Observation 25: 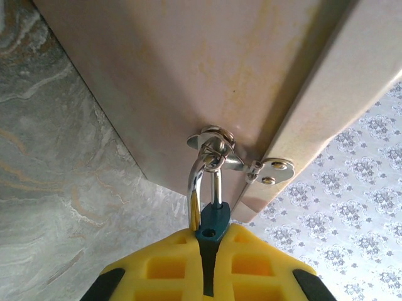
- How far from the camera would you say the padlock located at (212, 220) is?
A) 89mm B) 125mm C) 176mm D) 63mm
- A)
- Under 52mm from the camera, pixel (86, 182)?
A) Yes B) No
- B)
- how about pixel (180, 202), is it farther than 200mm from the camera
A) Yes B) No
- A)
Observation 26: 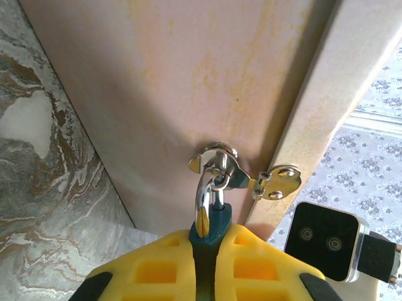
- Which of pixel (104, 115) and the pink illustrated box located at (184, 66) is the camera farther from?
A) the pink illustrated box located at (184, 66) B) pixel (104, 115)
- B)
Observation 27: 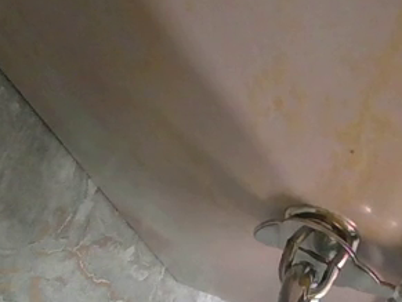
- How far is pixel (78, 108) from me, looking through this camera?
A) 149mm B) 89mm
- B)
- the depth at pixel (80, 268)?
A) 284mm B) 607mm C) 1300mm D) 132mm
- D)
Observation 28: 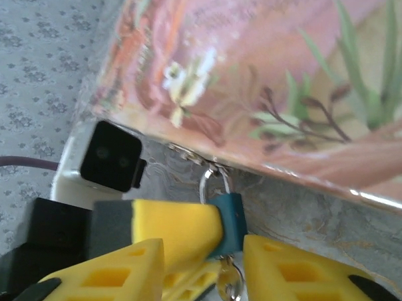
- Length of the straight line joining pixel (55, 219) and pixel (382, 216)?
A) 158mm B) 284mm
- A)
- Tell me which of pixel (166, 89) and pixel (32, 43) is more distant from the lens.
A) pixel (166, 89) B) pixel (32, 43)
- B)
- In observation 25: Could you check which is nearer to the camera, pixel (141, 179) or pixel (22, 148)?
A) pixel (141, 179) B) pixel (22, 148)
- B)
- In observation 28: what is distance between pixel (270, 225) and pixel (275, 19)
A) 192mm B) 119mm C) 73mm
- B)
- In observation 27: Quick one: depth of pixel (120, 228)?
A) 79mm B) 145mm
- B)
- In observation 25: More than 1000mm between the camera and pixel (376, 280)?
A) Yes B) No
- B)
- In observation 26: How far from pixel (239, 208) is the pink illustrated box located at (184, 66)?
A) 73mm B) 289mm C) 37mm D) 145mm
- A)
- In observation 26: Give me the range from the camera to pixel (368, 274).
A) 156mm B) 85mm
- A)
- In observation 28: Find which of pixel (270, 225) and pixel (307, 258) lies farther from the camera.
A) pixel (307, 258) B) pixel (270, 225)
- B)
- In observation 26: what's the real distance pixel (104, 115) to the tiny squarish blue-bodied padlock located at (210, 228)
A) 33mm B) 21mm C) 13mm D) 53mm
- D)
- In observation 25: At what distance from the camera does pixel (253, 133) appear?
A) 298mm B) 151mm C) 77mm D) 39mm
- C)
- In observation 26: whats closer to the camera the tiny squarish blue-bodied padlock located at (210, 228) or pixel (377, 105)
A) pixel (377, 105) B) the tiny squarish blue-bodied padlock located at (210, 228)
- B)
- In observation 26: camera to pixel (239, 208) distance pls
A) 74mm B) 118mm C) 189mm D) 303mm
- B)
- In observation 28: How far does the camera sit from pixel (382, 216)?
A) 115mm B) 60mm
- A)
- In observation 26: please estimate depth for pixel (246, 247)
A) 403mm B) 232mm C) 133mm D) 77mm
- D)
